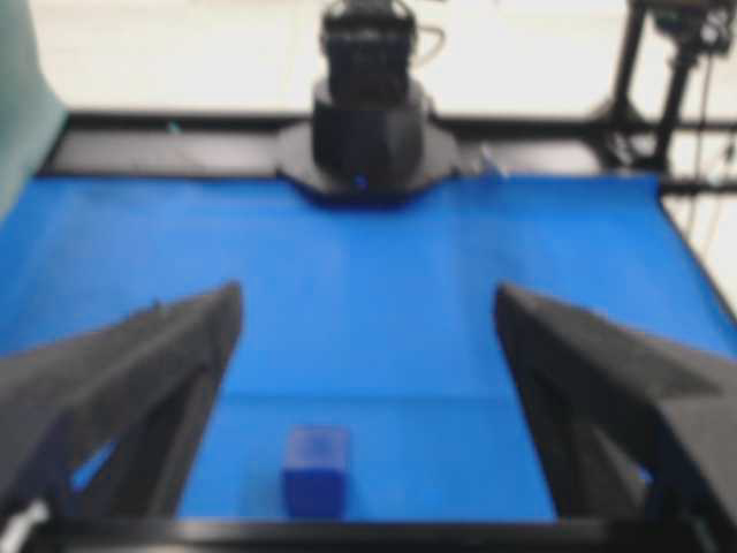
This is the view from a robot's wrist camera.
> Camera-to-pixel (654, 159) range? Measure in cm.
About 84.1 cm.
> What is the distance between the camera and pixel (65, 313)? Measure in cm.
Estimated at 60.7 cm.
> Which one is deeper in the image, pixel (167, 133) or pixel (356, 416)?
Pixel (167, 133), by depth.
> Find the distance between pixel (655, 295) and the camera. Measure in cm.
Looks like 63.6 cm.
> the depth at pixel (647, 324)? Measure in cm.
It's about 60.3 cm away.
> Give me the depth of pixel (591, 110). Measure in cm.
Pixel (591, 110) sits about 92.8 cm away.
